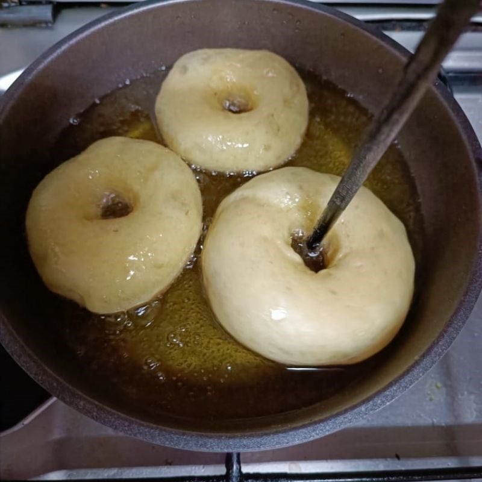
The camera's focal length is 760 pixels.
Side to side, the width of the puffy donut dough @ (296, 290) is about 103 mm.
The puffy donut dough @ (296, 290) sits 354 mm from the camera.
